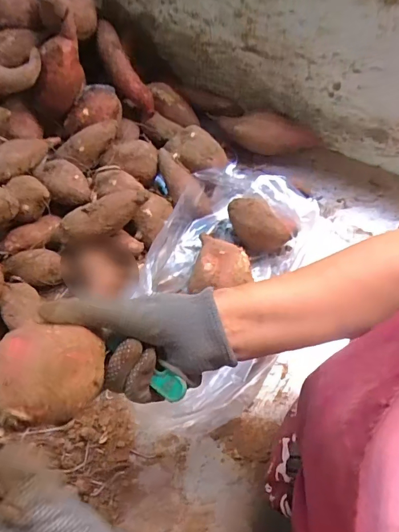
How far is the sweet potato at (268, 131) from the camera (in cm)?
65.2
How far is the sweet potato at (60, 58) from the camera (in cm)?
59.3
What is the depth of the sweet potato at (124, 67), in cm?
63.8
